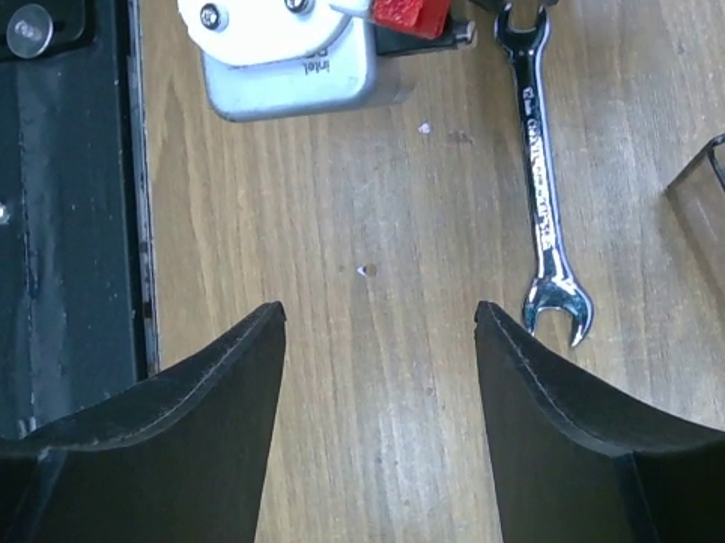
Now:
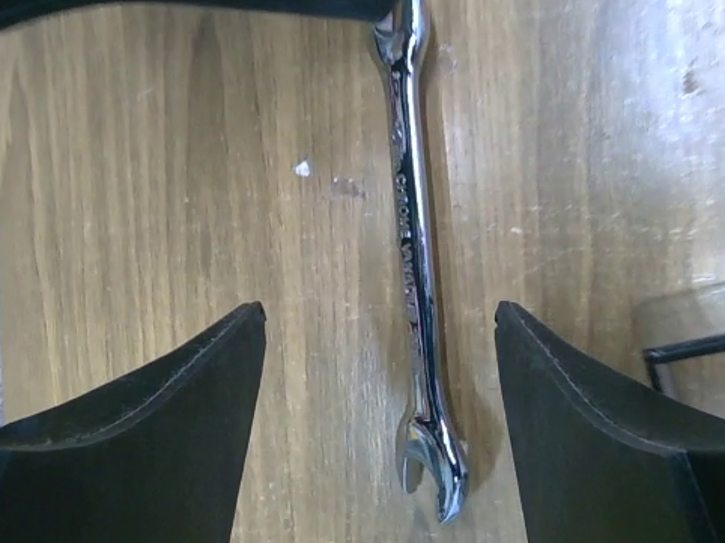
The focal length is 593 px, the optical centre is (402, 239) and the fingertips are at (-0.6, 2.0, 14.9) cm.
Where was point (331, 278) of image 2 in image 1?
[452, 201]
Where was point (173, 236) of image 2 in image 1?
[320, 190]
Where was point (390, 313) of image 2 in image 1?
[500, 218]
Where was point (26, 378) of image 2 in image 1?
[184, 324]
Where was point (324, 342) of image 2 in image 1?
[450, 247]
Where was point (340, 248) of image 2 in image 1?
[458, 180]
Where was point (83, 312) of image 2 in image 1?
[239, 260]
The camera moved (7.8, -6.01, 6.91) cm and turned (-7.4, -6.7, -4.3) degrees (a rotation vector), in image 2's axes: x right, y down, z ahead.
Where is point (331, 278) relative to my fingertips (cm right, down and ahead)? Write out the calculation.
Match in image 1: (452, 201)
Lens distortion: small
With the camera's turn undone = (452, 201) rotated by (7.4, 6.7, 4.3) degrees = (530, 128)
Shift in x = 530 − 331 = 199 px
Pixels from centre = 530 − 402 = 128 px
Depth = (focal length × move right − pixels from centre × move ahead) ÷ shift = (593 × 7.8 − 128 × 6.91) ÷ 199 = (4625.4 − 884.48) ÷ 199 = 3740.92 ÷ 199 = 18.8 cm
Right of the camera = (x − centre x) × depth ÷ focal length = (331 − 402) × 18.8 ÷ 593 = -2.3 cm
Down from the camera = (y − centre y) × depth ÷ focal length = (278 − 239) × 18.8 ÷ 593 = 1.2 cm
Offset = (right, down, depth) − fingertips = (-2.3, 1.2, 18.8) − (-0.6, 2.0, 14.9) = (-1.7, -0.8, 3.9) cm
Between the fingers? no
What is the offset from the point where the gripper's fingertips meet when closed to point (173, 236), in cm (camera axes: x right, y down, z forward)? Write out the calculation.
Match in image 1: (320, 190)
Lens distortion: small
With the camera's turn undone = (320, 190) rotated by (7.4, 6.7, 4.3) degrees = (396, 109)
Shift in x = 396 − 173 = 223 px
Pixels from centre = 396 − 402 = -6 px
Depth = (focal length × move right − pixels from centre × move ahead) ÷ shift = (593 × 7.8 − (-6) × 6.91) ÷ 223 = (4625.4 − (-41.46)) ÷ 223 = 4666.86 ÷ 223 = 20.9 cm
Right of the camera = (x − centre x) × depth ÷ focal length = (173 − 402) × 20.9 ÷ 593 = -8.1 cm
Down from the camera = (y − centre y) × depth ÷ focal length = (236 − 239) × 20.9 ÷ 593 = -0.1 cm
Offset = (right, down, depth) − fingertips = (-8.1, -0.1, 20.9) − (-0.6, 2.0, 14.9) = (-7.5, -2.1, 6.0) cm
Between the fingers? no
